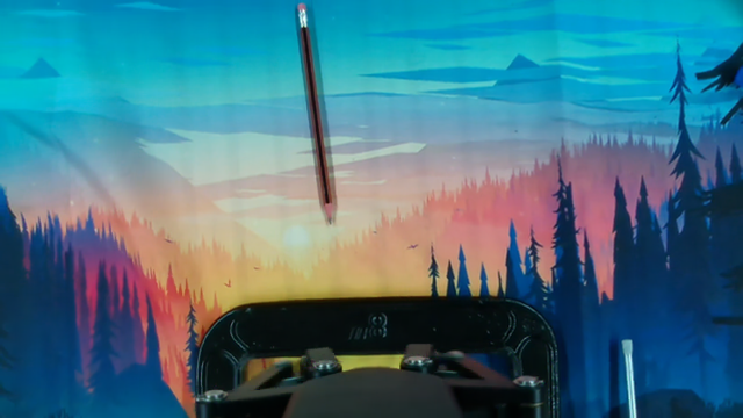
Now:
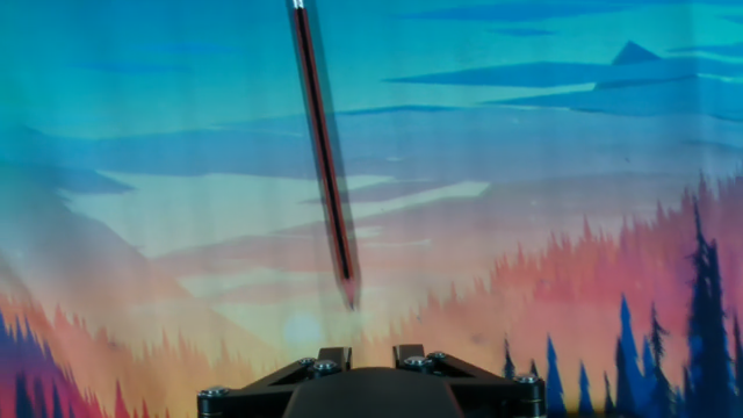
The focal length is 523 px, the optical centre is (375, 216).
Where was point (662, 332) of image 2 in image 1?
[537, 245]
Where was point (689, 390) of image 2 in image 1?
[555, 283]
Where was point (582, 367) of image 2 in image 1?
[482, 267]
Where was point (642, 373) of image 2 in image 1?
[524, 272]
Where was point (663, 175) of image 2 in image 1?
[538, 141]
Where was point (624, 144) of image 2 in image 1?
[512, 120]
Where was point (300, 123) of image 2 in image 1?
[301, 100]
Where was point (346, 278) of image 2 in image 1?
[327, 204]
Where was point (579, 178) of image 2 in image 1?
[483, 141]
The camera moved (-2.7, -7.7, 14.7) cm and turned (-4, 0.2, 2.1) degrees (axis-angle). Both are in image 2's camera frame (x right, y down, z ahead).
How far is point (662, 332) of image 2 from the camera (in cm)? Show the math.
Same point in image 1: (537, 245)
Lens distortion: small
With the camera's turn undone = (537, 245) rotated by (4, -0.2, -2.1) degrees = (535, 203)
Shift in y = 203 - 332 = -129 px
Pixels from centre = 203 - 216 = -13 px
Depth = (focal length * move down - pixels from centre * move ahead) / shift = (523 * (-7.7) - (-13) * 14.7) / (-129) = (-4027.1 - (-191.1)) / (-129) = -3836 / (-129) = 29.7 cm
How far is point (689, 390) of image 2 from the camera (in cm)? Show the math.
Same point in image 1: (555, 283)
Lens distortion: small
With the camera's turn undone = (555, 283) rotated by (4, -0.2, -2.1) degrees = (554, 240)
Shift in y = 240 - 390 = -150 px
Pixels from centre = 240 - 216 = 24 px
Depth = (focal length * move down - pixels from centre * move ahead) / shift = (523 * (-7.7) - 24 * 14.7) / (-150) = (-4027.1 - 352.8) / (-150) = -4379.9 / (-150) = 29.2 cm
